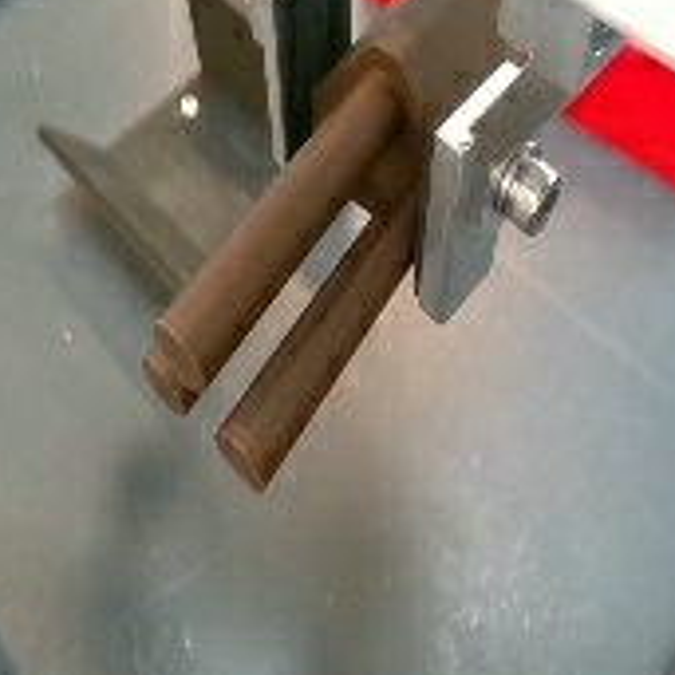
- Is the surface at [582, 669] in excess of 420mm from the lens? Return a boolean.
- False
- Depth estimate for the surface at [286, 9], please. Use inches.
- 5.0in
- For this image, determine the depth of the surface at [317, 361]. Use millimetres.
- 114mm
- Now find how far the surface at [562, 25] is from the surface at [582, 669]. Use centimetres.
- 18.5cm
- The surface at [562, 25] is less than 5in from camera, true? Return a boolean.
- True
